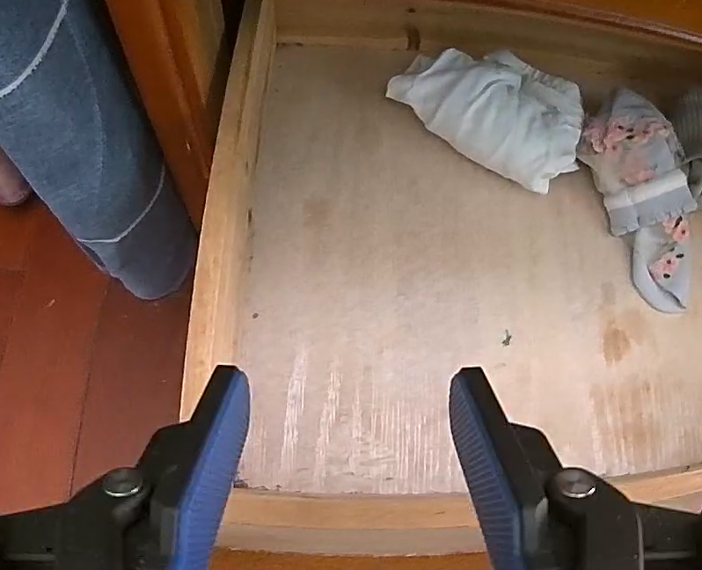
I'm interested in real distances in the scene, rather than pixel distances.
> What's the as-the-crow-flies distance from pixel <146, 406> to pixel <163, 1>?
approx. 39.4 cm
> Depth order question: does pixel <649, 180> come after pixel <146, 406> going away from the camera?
no
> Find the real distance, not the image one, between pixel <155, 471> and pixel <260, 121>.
approx. 22.0 cm
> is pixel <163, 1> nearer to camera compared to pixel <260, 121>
yes
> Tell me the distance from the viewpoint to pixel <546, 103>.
approx. 27.6 cm
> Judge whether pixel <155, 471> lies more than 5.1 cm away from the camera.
yes
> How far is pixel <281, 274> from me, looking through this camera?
approx. 26.6 cm
